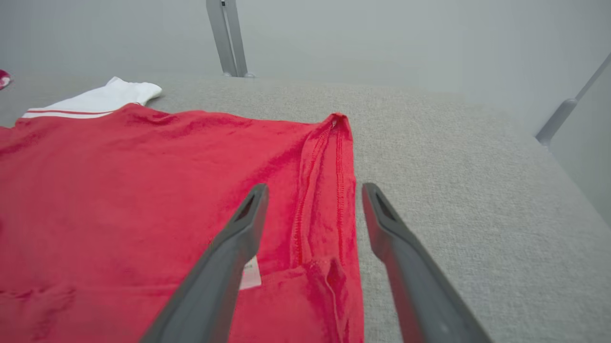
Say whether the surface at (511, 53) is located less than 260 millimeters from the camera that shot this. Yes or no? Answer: no
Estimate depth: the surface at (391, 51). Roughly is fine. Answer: about 610 millimeters
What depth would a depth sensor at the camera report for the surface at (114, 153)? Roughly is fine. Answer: about 244 millimeters
